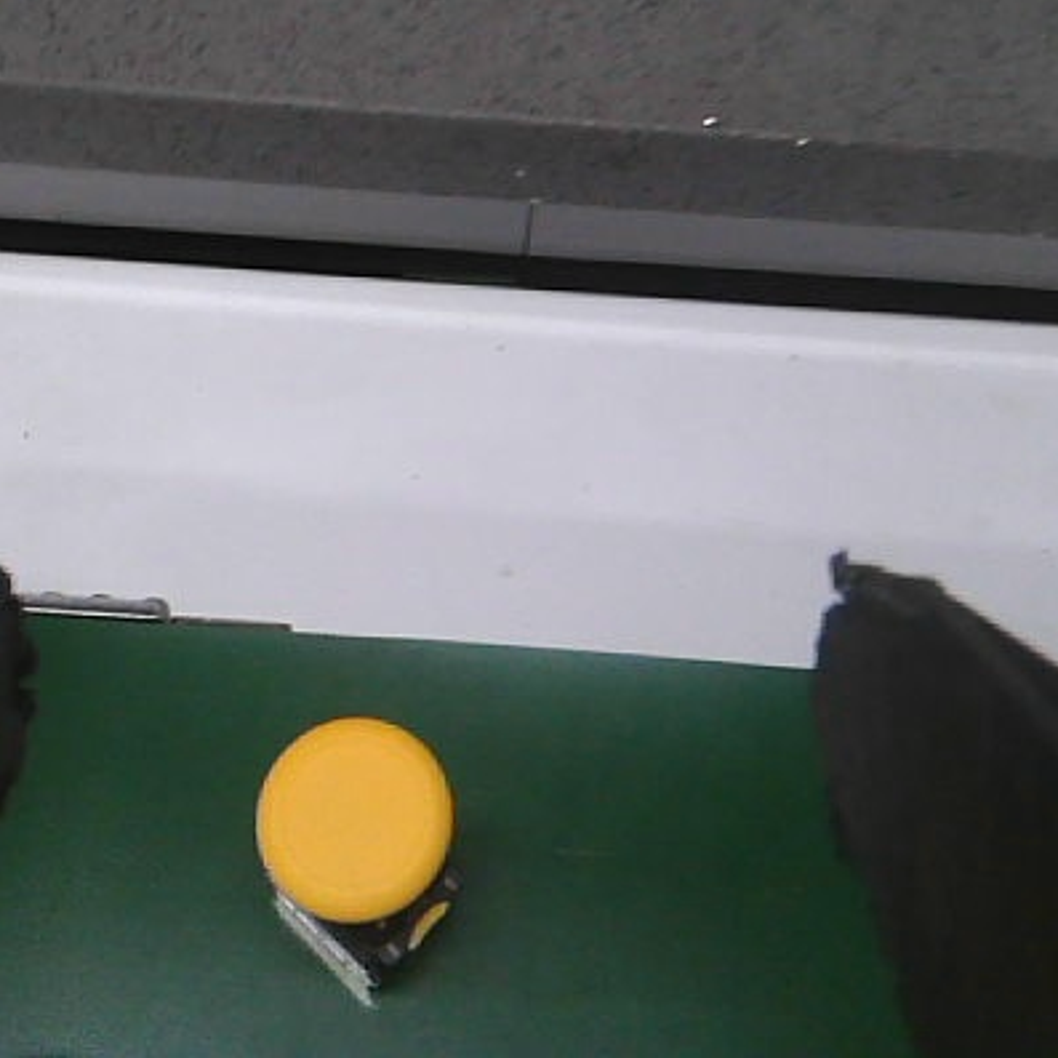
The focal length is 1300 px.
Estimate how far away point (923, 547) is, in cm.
43.9
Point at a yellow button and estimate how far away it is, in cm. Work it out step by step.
Location: (355, 803)
Edge pixels: (354, 718), (354, 920)
Size in the image = 920 - 718 = 202 px
Actual size ≈ 3.9 cm
Distance from the camera = focal length * actual size / size in the image = 1300 * 3.9 / 202 = 25.1 cm
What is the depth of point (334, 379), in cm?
47.4
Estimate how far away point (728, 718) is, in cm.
33.9
